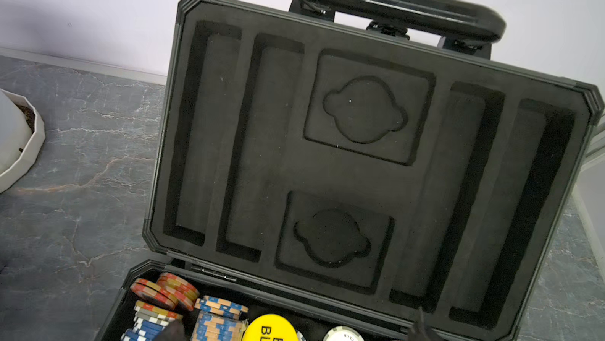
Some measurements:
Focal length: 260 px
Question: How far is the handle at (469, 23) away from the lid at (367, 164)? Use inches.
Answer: As the crow flies, the handle at (469, 23) to the lid at (367, 164) is 4.0in.

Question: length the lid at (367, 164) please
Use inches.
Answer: The span of the lid at (367, 164) along its longest direction is 12.5in.

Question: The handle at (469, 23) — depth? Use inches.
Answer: Relative to the camera, the handle at (469, 23) sits at a depth of 6.3in.

